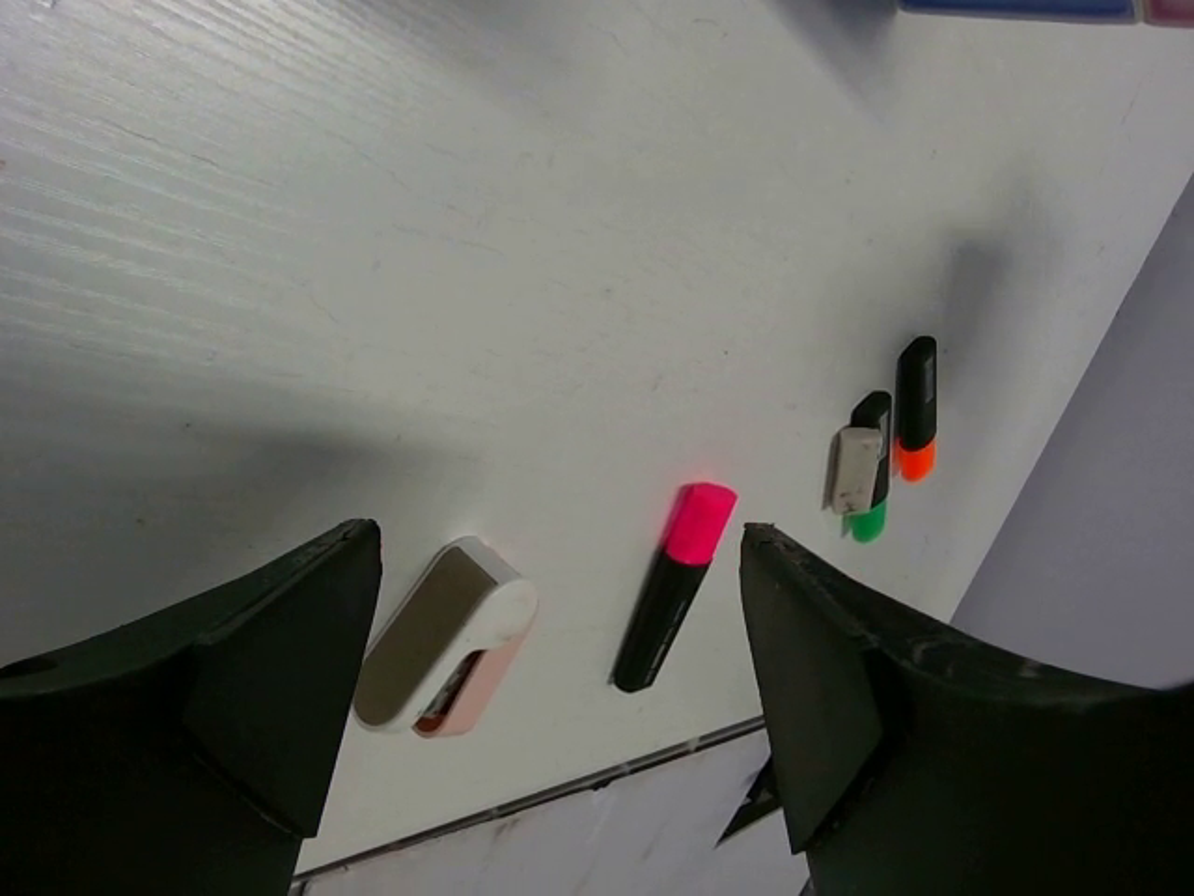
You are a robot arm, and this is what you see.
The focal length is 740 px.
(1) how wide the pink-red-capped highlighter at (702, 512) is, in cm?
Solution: approx. 2.3 cm
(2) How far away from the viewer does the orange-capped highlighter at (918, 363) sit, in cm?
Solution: approx. 40.6 cm
